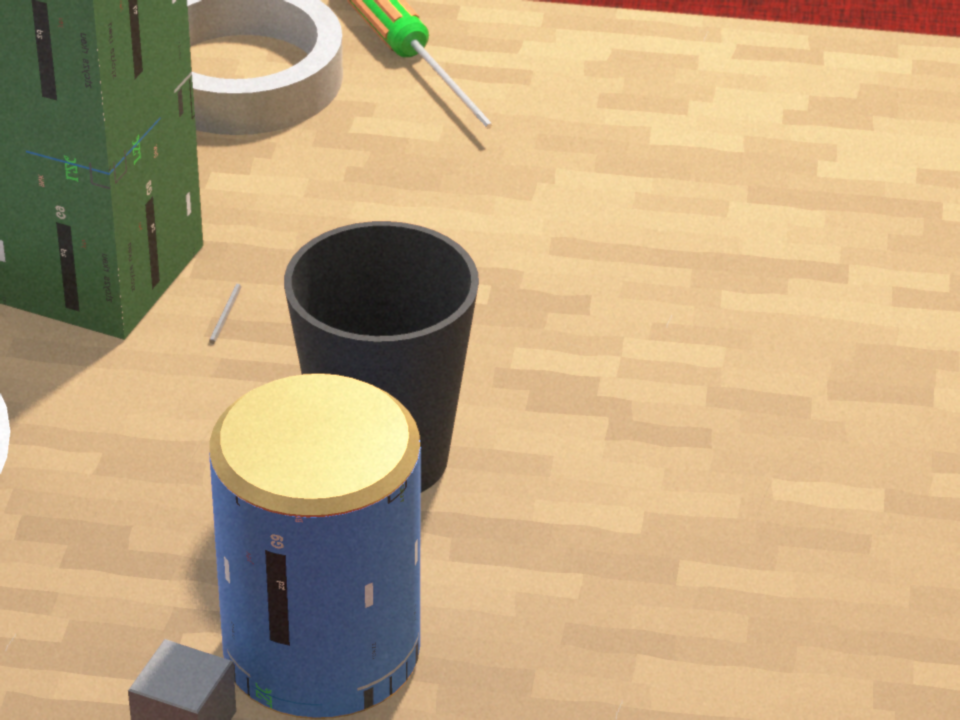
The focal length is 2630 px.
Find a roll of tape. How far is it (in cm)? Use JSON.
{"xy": [273, 91], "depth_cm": 123.9}
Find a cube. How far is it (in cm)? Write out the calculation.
Position in the image: (183, 686)
Edges: (136, 679), (233, 679)
Span in pixels = 233 - 136 = 97 px
True span ~ 3.5 cm
Depth = focal length * true span / span in pixels = 2630 * 3.5 / 97 = 94.9 cm
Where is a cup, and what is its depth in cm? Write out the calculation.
Position in the image: (389, 300)
Edges: (294, 336), (463, 366)
Span in pixels = sqrt((463 - 294)**2 + (366 - 336)**2) = 172 px
True span ~ 6.7 cm
Depth = focal length * true span / span in pixels = 2630 * 6.7 / 172 = 102.4 cm
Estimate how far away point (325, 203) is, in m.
1.210
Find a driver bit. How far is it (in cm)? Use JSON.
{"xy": [225, 313], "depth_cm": 114.2}
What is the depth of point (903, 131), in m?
1.261
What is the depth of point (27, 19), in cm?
104.1
